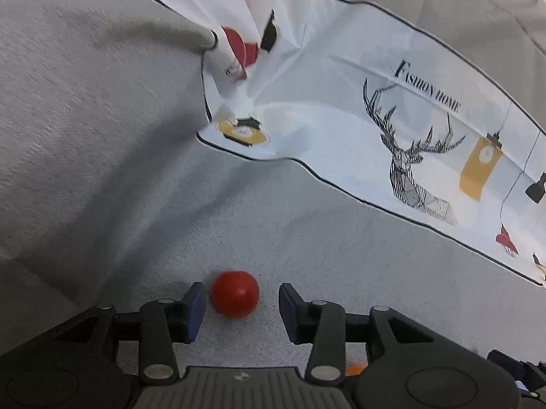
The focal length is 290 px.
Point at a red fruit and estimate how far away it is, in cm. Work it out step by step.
Position in the image: (234, 293)
Endpoints: (234, 270), (234, 319)
Size in the image = 319 - 270 = 49 px
Actual size ~ 3.2 cm
Distance = focal length * actual size / size in the image = 290 * 3.2 / 49 = 18.9 cm
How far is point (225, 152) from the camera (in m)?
0.287
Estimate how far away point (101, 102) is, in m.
0.104
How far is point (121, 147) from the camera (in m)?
0.119
